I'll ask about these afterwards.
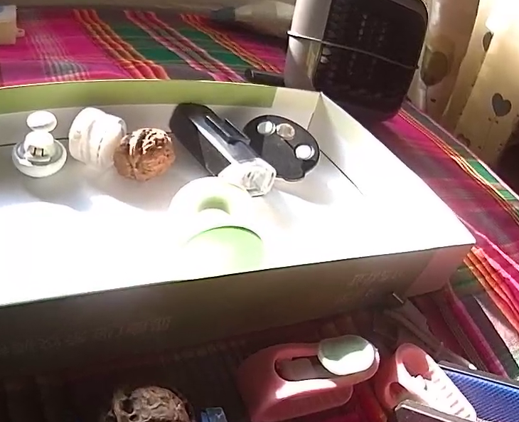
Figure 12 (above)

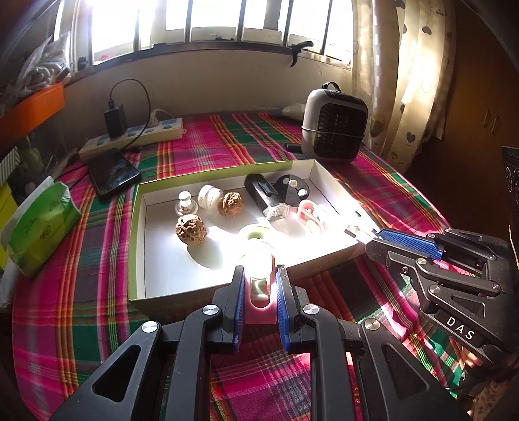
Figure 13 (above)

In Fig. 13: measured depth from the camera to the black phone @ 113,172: 26.3 cm.
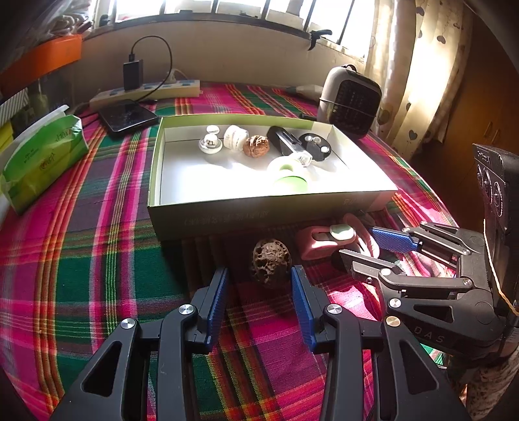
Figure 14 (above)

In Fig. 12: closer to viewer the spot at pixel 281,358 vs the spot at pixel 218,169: The spot at pixel 281,358.
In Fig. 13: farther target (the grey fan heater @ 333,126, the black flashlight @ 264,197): The grey fan heater.
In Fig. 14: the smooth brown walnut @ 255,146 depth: 20.3 cm.
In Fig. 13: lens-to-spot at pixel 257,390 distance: 11.1 cm.
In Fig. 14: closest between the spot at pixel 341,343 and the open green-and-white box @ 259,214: The spot at pixel 341,343.
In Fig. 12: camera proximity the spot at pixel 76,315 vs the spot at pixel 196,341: The spot at pixel 76,315.
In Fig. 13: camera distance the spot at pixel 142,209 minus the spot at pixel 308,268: 4.0 cm.
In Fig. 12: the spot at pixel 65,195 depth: 18.7 cm.
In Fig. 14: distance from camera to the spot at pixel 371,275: 11.7 cm.
